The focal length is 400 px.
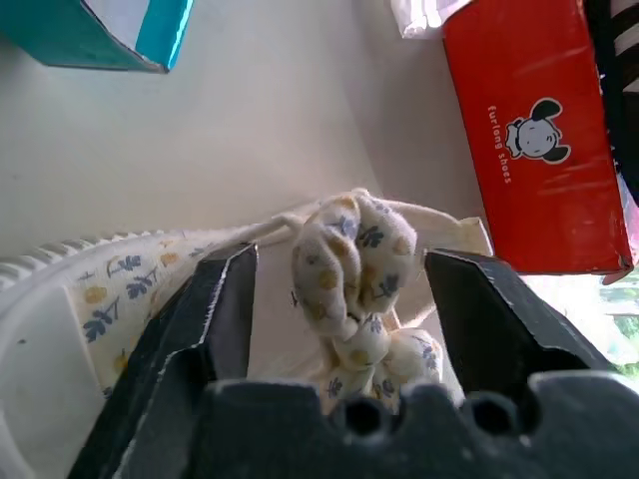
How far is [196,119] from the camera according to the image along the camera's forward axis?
0.469ft

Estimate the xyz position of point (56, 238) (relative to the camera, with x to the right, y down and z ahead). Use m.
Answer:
(-0.072, 0.000, 0.109)

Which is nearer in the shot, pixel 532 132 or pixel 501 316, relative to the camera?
pixel 501 316

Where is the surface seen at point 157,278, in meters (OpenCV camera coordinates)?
(-0.043, 0.011, 0.108)

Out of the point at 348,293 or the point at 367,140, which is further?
the point at 367,140

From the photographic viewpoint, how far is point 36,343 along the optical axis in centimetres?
8.5

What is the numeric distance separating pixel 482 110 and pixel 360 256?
0.19m

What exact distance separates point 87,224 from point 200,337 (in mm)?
74

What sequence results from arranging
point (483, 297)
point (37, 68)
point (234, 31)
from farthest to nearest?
point (234, 31) > point (37, 68) > point (483, 297)

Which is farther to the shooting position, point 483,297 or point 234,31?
point 234,31

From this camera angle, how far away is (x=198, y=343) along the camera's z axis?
0.06 m

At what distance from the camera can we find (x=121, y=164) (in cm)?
12.5

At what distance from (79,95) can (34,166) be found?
1.04 inches

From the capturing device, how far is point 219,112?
0.15 m

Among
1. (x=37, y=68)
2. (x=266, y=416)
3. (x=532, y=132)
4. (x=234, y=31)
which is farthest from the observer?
(x=532, y=132)

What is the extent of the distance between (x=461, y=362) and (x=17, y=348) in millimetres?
97

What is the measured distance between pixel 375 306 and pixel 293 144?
0.314 feet

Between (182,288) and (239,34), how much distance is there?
0.12 meters

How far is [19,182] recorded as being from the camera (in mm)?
106

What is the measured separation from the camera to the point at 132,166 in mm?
127

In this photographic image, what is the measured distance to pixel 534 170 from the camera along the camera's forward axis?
231mm

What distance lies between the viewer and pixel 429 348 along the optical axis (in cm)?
11.6

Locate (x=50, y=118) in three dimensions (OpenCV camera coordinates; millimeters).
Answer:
(-77, -35, 113)
